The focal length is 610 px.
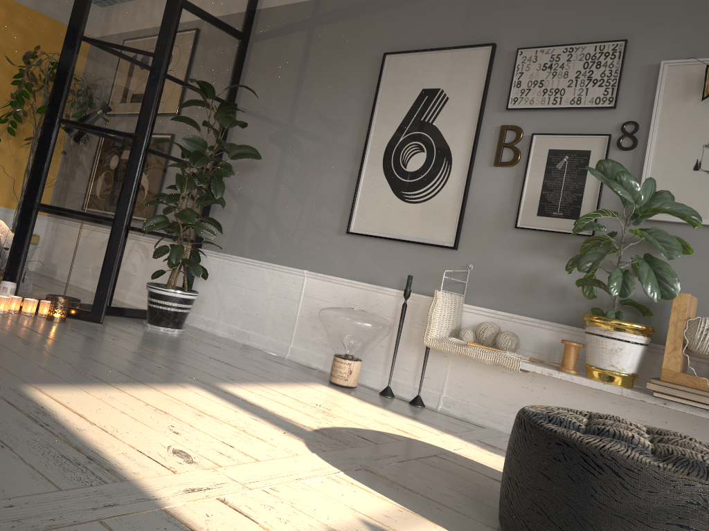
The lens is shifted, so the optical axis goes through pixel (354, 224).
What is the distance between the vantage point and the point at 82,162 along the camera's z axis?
3.90 m

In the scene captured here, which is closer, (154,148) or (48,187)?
(48,187)

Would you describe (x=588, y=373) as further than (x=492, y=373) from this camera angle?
No

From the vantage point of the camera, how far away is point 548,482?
150 cm

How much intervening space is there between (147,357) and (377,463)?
1.55 m

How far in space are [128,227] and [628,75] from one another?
3363mm

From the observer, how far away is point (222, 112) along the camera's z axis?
4252 millimetres

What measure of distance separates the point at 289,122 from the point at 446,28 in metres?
1.36

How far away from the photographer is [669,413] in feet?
8.85

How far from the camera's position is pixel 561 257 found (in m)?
3.13

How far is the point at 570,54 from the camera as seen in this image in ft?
10.8

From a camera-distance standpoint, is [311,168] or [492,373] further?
[311,168]

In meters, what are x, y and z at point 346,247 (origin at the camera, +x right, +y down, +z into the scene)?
(-0.05, 0.15, 3.99)

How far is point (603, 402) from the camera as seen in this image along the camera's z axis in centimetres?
287

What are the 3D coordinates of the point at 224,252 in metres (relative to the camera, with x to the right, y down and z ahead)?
(-1.00, 0.22, 4.72)

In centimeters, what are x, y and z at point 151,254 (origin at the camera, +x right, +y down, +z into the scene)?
(-151, 23, 457)

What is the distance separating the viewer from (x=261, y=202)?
4578 millimetres

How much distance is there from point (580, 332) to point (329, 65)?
2.55m

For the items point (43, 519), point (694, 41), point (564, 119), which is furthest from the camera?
point (564, 119)

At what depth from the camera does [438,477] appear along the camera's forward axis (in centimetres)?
210

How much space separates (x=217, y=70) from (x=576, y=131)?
2.88 m

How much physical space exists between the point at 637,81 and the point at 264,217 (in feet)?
8.62

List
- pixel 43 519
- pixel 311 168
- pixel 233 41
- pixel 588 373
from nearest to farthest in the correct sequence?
pixel 43 519, pixel 588 373, pixel 311 168, pixel 233 41
